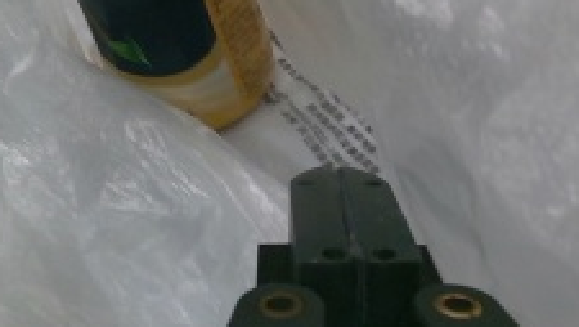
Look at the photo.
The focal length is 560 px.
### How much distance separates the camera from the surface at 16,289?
0.149 metres.

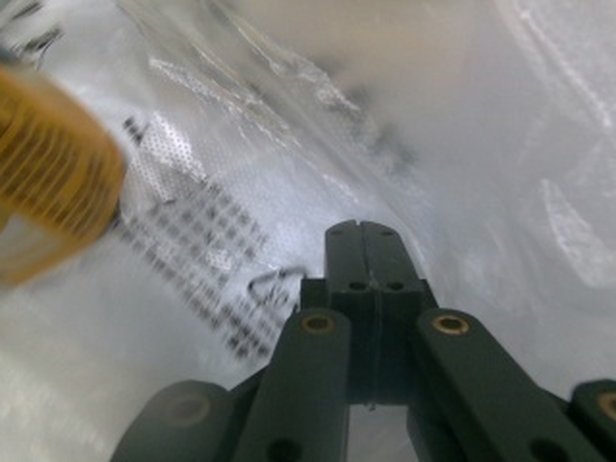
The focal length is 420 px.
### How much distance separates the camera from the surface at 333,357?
0.063 metres.

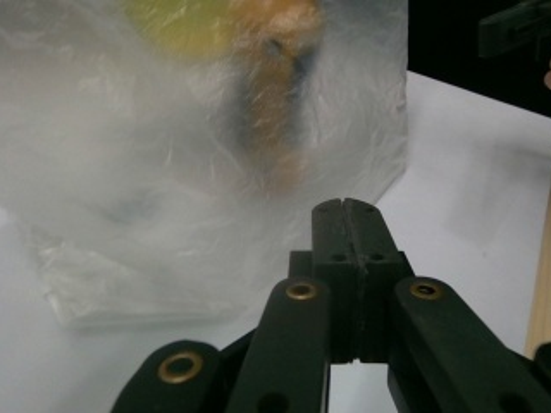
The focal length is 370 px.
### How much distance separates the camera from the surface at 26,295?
0.208 metres.

